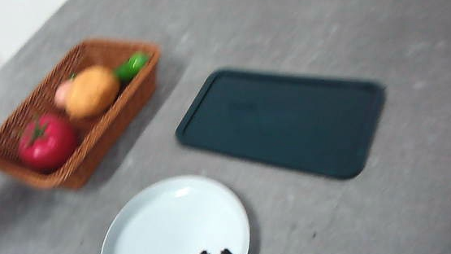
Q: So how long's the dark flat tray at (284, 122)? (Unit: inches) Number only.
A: 10.6
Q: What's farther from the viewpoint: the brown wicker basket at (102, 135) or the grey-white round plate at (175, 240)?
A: brown wicker basket
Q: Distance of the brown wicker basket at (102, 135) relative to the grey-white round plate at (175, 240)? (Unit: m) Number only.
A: 0.204
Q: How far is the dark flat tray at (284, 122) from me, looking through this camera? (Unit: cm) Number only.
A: 50.6
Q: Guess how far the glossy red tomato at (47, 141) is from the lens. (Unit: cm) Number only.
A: 53.3
